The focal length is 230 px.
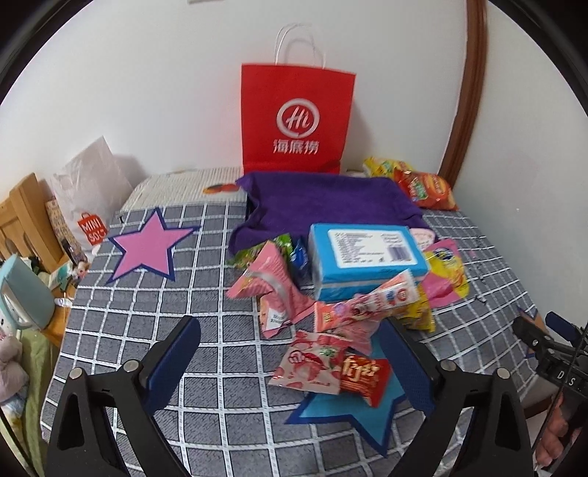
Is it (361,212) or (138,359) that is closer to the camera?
(138,359)

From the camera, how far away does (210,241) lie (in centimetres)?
34.5

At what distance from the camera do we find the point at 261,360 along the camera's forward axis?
22.2 centimetres

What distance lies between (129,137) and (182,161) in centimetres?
17.6

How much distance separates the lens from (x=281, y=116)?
387mm

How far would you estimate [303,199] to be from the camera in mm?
447

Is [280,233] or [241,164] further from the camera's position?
[241,164]

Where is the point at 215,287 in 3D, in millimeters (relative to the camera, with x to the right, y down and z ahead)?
(-98, 42, 284)

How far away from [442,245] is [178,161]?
62.8 centimetres

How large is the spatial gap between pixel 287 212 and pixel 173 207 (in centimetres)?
22.2

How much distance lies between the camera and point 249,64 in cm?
29.9

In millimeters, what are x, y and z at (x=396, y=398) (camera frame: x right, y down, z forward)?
(115, 157, 190)

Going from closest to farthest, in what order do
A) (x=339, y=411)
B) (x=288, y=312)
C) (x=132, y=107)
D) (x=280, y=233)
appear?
(x=339, y=411)
(x=288, y=312)
(x=280, y=233)
(x=132, y=107)

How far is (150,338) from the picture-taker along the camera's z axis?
220mm

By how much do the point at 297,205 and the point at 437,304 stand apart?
305 mm

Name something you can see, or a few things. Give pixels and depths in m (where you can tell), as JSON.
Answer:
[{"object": "purple cloth", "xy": [323, 202], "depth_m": 0.444}, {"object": "white shopping bag", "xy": [88, 198]}, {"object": "wooden chair", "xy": [22, 220]}, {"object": "small red packet", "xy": [362, 374], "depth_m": 0.196}, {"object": "strawberry packet", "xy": [312, 363], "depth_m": 0.201}, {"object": "blue box", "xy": [364, 253], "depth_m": 0.270}]

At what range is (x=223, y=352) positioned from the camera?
0.737ft

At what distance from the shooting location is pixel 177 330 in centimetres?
8.6
